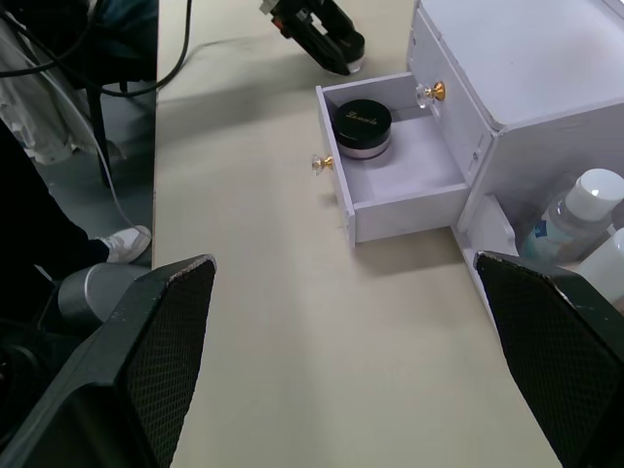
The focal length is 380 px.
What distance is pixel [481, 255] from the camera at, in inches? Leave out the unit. 4.0
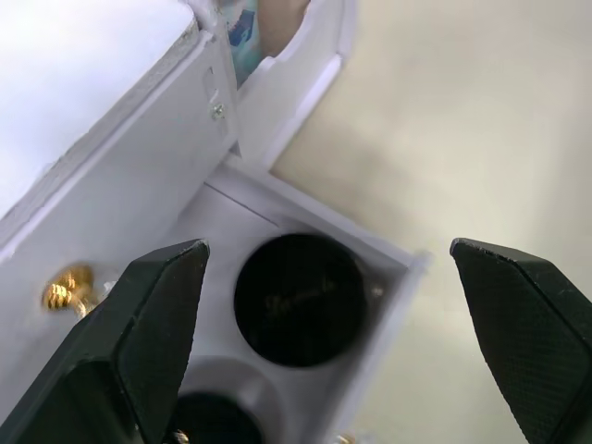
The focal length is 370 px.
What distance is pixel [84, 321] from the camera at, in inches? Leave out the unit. 2.4
